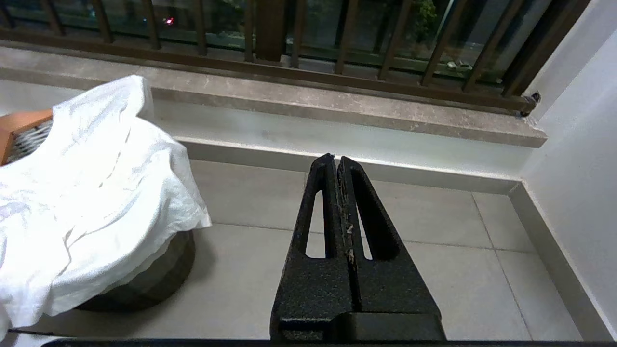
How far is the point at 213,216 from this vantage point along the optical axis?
0.92 metres

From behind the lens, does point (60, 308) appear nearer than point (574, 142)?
Yes

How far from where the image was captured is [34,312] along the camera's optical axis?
402 millimetres

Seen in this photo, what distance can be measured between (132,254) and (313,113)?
22.91 inches

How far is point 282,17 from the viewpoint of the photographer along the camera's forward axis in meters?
0.83

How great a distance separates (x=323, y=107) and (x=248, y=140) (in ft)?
0.91

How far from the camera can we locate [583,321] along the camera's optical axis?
82.8 centimetres

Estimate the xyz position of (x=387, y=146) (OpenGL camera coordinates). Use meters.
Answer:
(0.247, 0.086, -1.004)

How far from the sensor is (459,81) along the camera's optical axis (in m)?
0.94

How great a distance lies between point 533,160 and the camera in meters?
1.02

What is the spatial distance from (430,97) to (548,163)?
1.469ft

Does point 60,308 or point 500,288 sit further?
point 500,288

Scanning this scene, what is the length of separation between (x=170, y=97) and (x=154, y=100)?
0.08 metres

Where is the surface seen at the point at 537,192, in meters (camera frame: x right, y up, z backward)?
(0.746, -0.064, -1.016)

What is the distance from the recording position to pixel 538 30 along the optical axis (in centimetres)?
85.3

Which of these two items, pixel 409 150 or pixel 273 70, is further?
pixel 409 150

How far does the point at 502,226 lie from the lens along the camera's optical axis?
1.03m
